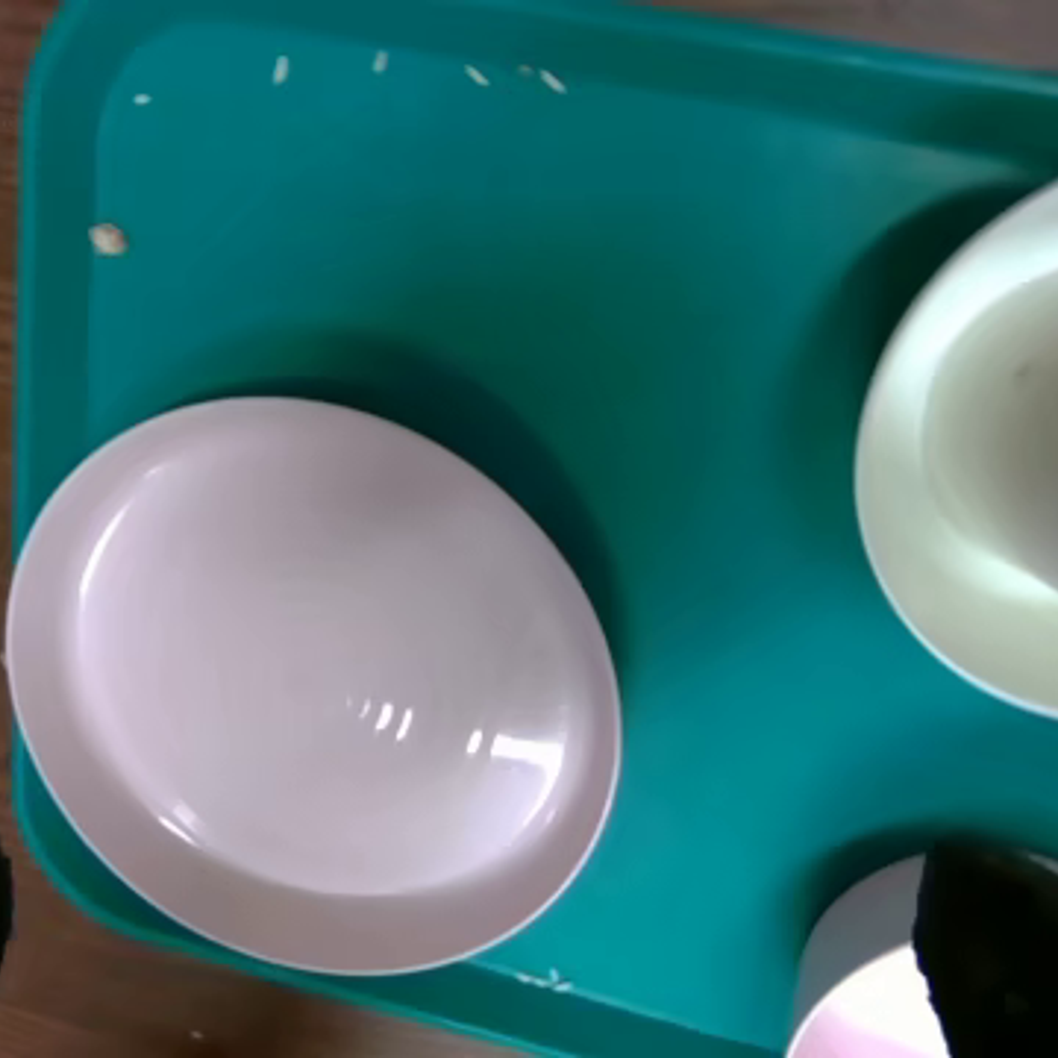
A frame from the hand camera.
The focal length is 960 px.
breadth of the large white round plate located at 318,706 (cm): 18.5
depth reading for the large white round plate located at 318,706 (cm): 29.6
